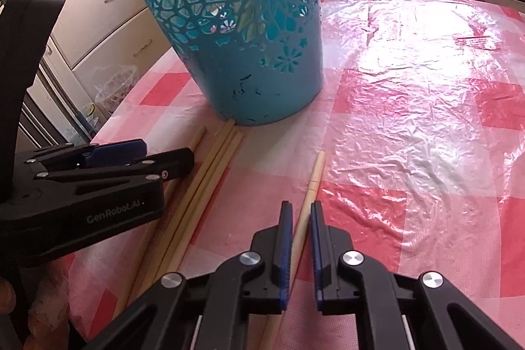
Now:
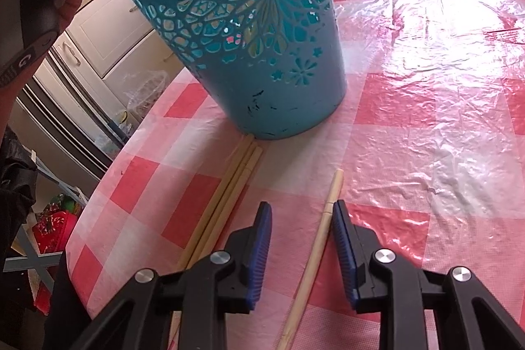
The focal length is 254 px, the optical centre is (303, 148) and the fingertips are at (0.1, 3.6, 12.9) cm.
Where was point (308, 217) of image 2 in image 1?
[292, 196]
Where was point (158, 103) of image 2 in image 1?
[132, 92]
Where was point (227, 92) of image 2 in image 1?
[215, 74]
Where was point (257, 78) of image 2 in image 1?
[246, 63]
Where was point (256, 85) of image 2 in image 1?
[244, 69]
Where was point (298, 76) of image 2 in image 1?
[284, 64]
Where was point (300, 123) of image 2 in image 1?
[281, 110]
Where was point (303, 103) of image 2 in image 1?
[286, 90]
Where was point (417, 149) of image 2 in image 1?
[392, 135]
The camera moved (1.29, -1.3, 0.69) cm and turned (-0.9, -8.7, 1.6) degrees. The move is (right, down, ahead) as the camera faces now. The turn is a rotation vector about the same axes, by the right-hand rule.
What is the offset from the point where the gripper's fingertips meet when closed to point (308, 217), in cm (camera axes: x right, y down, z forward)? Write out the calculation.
Match in image 1: (292, 196)
Lens distortion: small
With the camera's turn undone = (292, 196) rotated by (0.9, 8.7, -1.6) degrees = (332, 192)
Parallax in y = 192 - 217 = -25 px
Pixels from centre = 192 - 148 = 44 px
Depth = (focal length * move down - pixels from centre * move ahead) / parallax = (254 * (-1.3) - 44 * 0.69) / (-25) = (-330.2 - 30.36) / (-25) = -360.56 / (-25) = 14.4 cm
Right of the camera: about 0.3 cm
Down from the camera: about 4.1 cm
From the fingertips = (right, down, depth) - fingertips = (0.3, 4.1, 14.4) - (0.1, 3.6, 12.9) = (0.2, 0.5, 1.5) cm
Is that point where the fingertips would close? maybe
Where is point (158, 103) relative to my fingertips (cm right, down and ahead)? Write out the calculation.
Match in image 1: (132, 92)
Lens distortion: too large to triangulate
Estimated depth: about 28.7 cm
Right of the camera: about -18.9 cm
Down from the camera: about -5.8 cm
From the fingertips = (right, down, depth) - fingertips = (-18.9, -5.8, 28.7) - (0.1, 3.6, 12.9) = (-19.0, -9.4, 15.8) cm
Is that point where the fingertips would close? no
